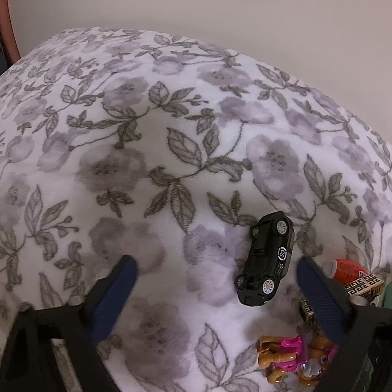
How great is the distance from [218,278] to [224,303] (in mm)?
21

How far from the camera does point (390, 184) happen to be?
0.651ft

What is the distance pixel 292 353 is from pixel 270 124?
22.6cm

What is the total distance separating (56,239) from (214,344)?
0.16 meters

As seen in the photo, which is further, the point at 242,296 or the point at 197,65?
the point at 197,65

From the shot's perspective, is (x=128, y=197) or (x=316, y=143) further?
(x=316, y=143)

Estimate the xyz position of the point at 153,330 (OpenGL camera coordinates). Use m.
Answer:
(-0.035, -0.101, -0.131)

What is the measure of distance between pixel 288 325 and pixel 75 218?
206 millimetres

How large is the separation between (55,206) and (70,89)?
191 millimetres

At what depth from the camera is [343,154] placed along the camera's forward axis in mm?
209

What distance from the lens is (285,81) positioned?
0.26 m

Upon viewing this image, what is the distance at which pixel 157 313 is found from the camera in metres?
0.14

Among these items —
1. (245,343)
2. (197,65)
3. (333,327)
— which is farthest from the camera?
(197,65)

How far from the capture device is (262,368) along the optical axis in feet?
0.39

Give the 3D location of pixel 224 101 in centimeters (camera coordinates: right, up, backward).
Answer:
(3.2, 11.4, -22.9)

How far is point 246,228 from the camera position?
0.17 m

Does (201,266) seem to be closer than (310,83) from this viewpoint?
Yes

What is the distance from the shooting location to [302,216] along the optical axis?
17.3cm

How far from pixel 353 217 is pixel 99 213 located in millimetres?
255

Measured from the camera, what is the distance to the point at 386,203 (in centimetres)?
18.5

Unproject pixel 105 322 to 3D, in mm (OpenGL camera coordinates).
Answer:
(-38, -51, -67)

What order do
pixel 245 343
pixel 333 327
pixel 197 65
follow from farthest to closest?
pixel 197 65 → pixel 245 343 → pixel 333 327

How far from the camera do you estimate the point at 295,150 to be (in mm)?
204
